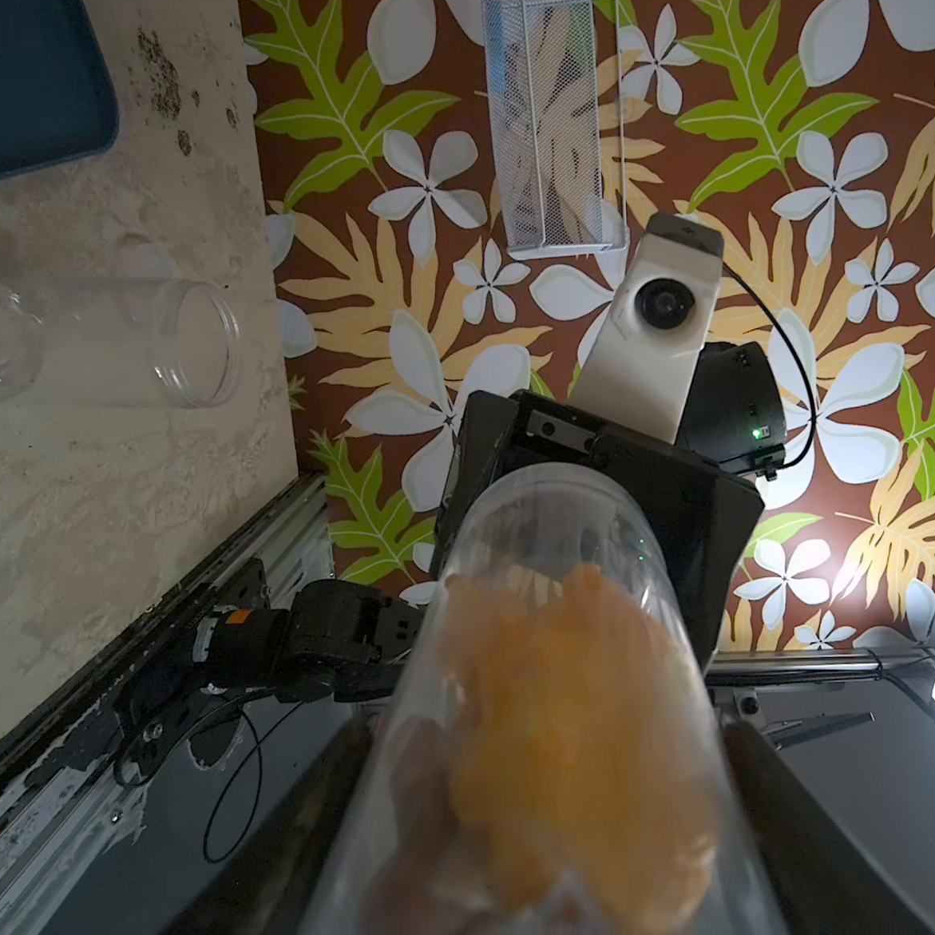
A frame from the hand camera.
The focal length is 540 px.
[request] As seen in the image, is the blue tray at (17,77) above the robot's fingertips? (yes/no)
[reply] Yes
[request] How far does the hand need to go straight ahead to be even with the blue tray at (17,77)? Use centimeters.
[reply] Approx. 29.5 cm
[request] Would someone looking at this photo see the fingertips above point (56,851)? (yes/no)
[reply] Yes
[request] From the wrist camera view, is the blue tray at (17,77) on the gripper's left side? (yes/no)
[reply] Yes
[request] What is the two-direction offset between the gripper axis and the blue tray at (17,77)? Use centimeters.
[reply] Left by 29.8 cm, up by 12.7 cm
